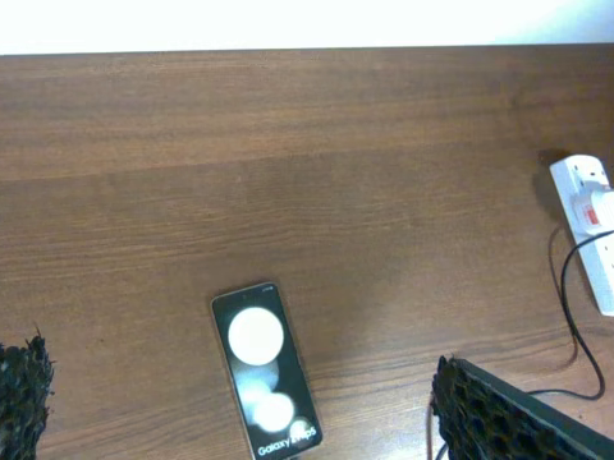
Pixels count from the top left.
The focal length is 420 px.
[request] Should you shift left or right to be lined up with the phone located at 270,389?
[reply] Right.
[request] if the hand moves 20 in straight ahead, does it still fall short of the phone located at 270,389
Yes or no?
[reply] No.
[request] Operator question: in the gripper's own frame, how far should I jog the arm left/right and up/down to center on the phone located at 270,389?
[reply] 0.8 in to the right and 9.8 in down.
